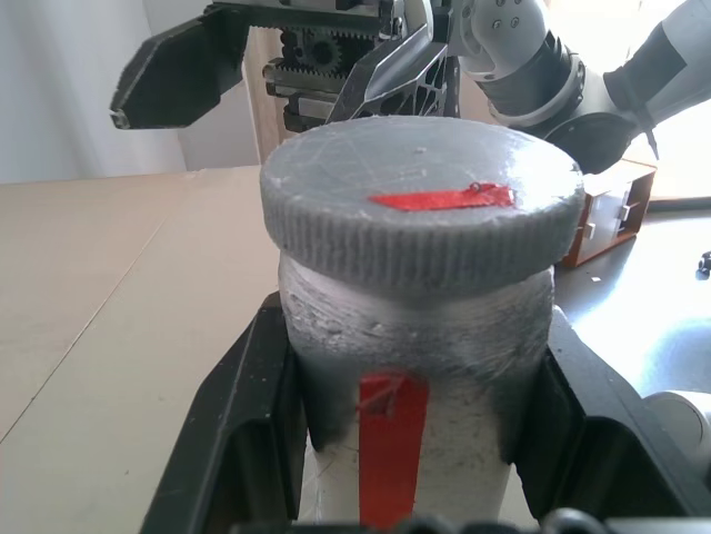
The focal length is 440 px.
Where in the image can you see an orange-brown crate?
[604,217]

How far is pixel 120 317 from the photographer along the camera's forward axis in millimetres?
375

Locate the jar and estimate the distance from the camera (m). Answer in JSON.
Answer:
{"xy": [418, 367], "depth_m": 0.060}

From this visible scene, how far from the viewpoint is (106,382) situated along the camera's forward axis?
31.0 centimetres

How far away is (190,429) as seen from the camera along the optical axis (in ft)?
0.20

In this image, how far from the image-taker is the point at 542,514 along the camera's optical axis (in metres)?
0.07

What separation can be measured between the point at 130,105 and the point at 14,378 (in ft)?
1.00

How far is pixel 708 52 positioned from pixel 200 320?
402mm

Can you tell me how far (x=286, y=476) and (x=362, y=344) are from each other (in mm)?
25

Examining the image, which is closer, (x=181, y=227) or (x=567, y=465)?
(x=567, y=465)

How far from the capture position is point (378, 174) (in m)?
0.06

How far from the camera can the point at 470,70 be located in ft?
0.89

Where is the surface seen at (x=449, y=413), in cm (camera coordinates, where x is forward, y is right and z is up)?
(6.4, 1.4, -2.1)

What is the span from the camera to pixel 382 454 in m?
0.07

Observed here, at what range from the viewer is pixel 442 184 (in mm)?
61

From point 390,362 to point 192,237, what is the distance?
483 mm

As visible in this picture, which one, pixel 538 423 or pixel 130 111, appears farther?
pixel 130 111

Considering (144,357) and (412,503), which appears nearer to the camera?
(412,503)

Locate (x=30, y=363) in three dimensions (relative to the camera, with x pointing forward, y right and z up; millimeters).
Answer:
(333, -250, -73)

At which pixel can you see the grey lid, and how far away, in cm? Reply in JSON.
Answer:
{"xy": [422, 210], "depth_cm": 5.5}
